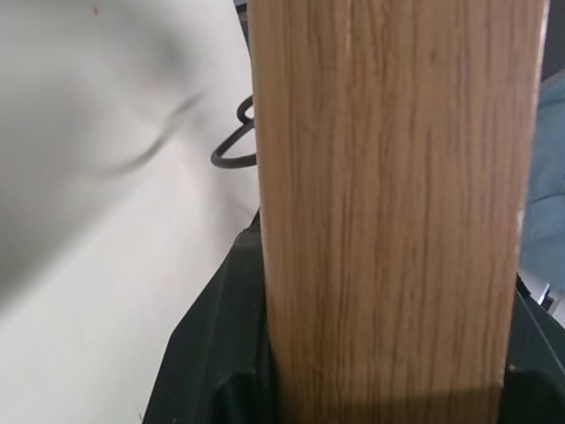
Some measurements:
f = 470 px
Please report the distance between the lens and the light-wood rail at <403, 141>. Give it in cm. No need to be exact.
5 cm or so.
How much is the distance from the point at <29, 305> to the light-wood rail at <403, 141>? Give it in cm. No need to be exact.
My estimate is 17 cm.
how far is it the point at <511, 383> to the point at <270, 234>
Give it in cm. No need to be exact.
Around 4 cm.
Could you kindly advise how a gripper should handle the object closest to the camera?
Grip it firmly by its opposite sides
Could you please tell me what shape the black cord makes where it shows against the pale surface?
A curved loop
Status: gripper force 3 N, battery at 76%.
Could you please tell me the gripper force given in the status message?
The gripper force is given as 3 N.
For this photo, is the point at <466, 268> or the point at <29, 305> closer to the camera?
The point at <466, 268> is in front.
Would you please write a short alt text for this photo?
A wood-grained piece fills the middle of a wrist-camera view, with dark gripper parts and a pale surface behind it.
